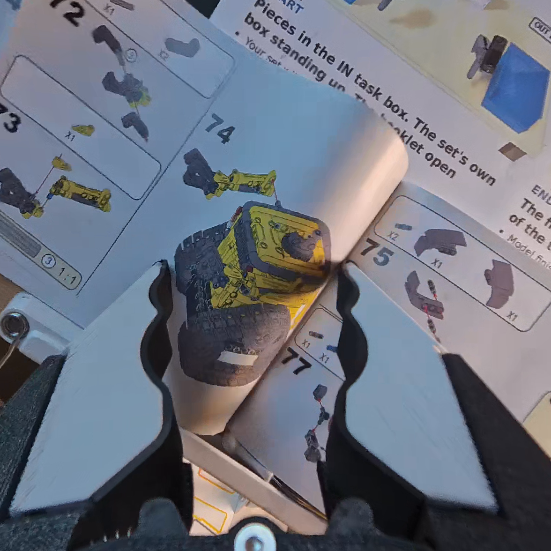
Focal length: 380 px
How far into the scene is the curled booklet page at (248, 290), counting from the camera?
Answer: 5.3 in
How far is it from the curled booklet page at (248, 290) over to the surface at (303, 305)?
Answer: 0.9 in
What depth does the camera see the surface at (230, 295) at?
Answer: 5.3 in
